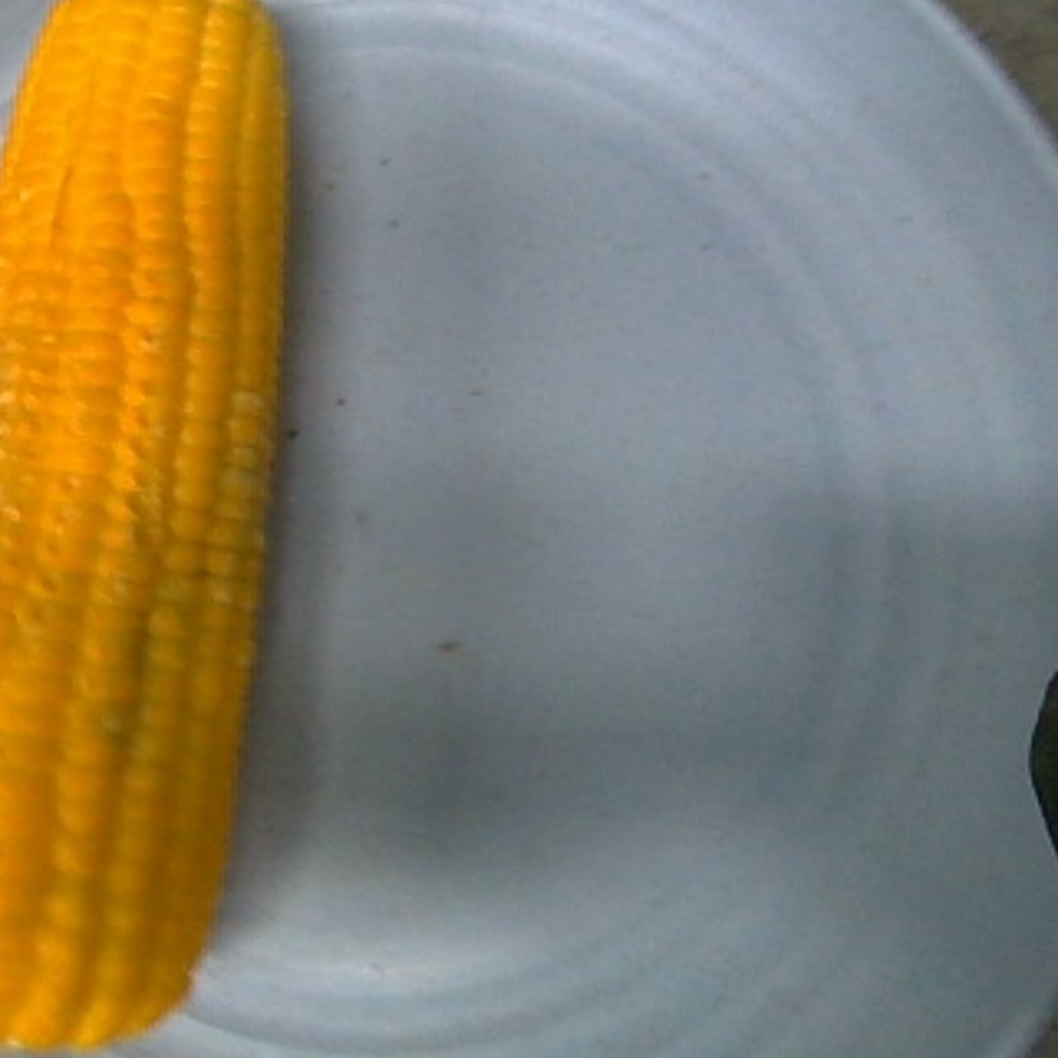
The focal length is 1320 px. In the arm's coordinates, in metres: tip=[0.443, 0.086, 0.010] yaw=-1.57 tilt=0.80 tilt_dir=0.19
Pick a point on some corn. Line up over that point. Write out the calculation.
Corn: pixel (90, 486)
Where the gripper would land: (534, 735)
Offset right in the picture: about -0.055 m
Offset up in the picture: about 0.030 m
Picture right, in the arm's axes = (cos(yaw), sin(yaw)) = (cos(-1.57), sin(-1.57)) = (0.001, -1.000)
Picture up, in the arm's axes = (-sin(yaw), cos(yaw)) = (1.000, 0.001)
Move = offset right * picture right + offset up * picture up = -0.055 * (0.001, -1.000) + 0.030 * (1.000, 0.001) = (0.030, 0.055) m
Target = tip + move = (0.443, 0.086) + (0.030, 0.055) = (0.473, 0.141) m
Distance to move = sqrt(0.030^2 + 0.055^2) = 0.063 m
Lined up to begin with (within 0.02 m)? 0.063 >= 0.02, so no
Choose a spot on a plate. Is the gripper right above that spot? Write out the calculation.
Plate: pixel (730, 446)
Where the gripper would land: (534, 735)
Offset right in the picture: about 0.031 m
Offset up in the picture: about 0.043 m
Picture right, in the arm's axes = (cos(yaw), sin(yaw)) = (cos(-1.57), sin(-1.57)) = (0.001, -1.000)
Picture up, in the arm's axes = (-sin(yaw), cos(yaw)) = (1.000, 0.001)
Move = offset right * picture right + offset up * picture up = 0.031 * (0.001, -1.000) + 0.043 * (1.000, 0.001) = (0.043, -0.031) m
Target = tip + move = (0.443, 0.086) + (0.043, -0.031) = (0.486, 0.055) m
Distance to move = sqrt(0.043^2 + (-0.031)^2) = 0.053 m
Lined up (within 0.02 m)? 0.053 >= 0.02, so no
